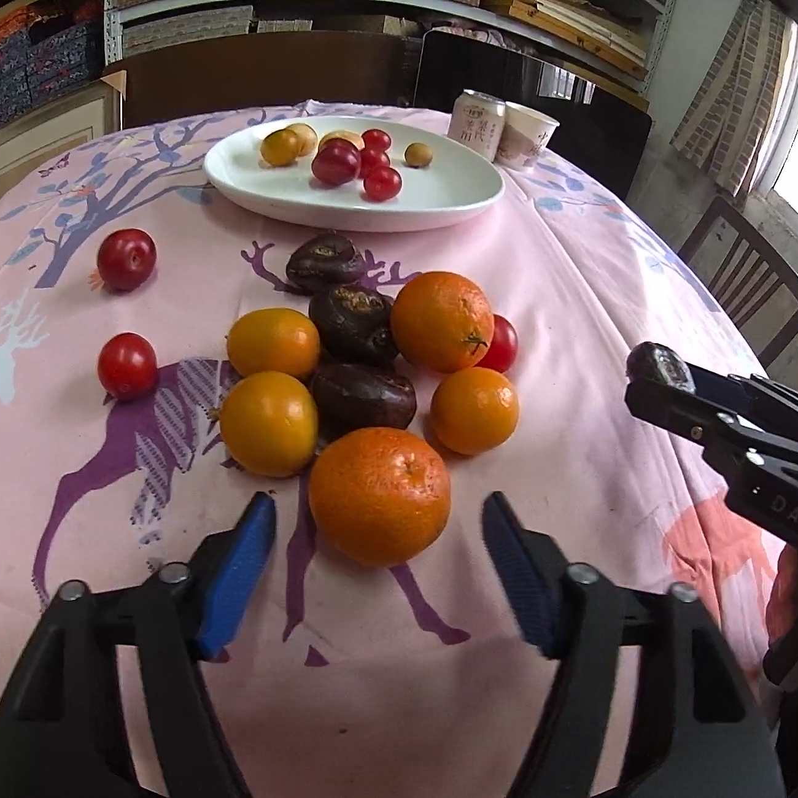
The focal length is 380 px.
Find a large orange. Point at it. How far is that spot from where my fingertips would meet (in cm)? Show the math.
Where the fingertips would meet: at (377, 503), depth: about 13.1 cm
Large orange: at (379, 496), depth: about 10.4 cm
Ahead = object depth - fingertip depth = 10.4 - 13.1 = -2.7 cm
Right of the fingertips: about 0.1 cm
Down from the fingertips: about -0.9 cm
Distance = sqrt(ahead^2 + right^2 + down^2) = sqrt((-2.7)^2 + 0.1^2 + (-0.9)^2) = 2.8 cm
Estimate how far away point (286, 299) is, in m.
0.195
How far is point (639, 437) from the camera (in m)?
0.177
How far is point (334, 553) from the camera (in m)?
0.129
